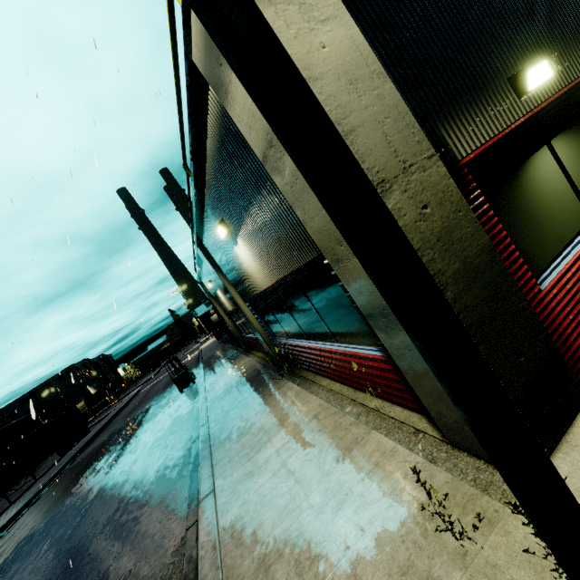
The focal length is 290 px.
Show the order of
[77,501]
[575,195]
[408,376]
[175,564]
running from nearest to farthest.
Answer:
[408,376] < [575,195] < [175,564] < [77,501]

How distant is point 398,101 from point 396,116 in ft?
0.47

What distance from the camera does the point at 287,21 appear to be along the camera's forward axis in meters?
2.23

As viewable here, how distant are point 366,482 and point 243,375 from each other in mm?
9006

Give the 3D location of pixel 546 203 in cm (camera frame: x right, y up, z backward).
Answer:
(299, 101, -338)

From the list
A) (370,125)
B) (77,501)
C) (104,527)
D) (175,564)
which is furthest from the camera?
(77,501)

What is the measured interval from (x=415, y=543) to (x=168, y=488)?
6.84 m

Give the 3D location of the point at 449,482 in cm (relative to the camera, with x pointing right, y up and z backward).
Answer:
(153, -184, -277)

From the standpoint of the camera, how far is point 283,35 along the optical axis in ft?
7.23

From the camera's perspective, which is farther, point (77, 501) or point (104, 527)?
point (77, 501)

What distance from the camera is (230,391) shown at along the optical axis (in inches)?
423

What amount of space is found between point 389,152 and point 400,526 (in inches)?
131

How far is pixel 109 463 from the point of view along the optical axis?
1379 cm

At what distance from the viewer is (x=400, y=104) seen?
2459 millimetres

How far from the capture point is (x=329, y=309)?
4730mm

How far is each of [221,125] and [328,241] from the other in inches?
89.3

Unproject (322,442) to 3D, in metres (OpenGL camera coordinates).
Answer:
(0.51, -2.40, -4.56)

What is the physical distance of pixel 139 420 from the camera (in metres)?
20.3

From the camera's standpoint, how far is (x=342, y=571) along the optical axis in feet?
8.68

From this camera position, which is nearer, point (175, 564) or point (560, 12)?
point (560, 12)

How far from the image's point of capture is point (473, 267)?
247cm

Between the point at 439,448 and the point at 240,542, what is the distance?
2.78 m
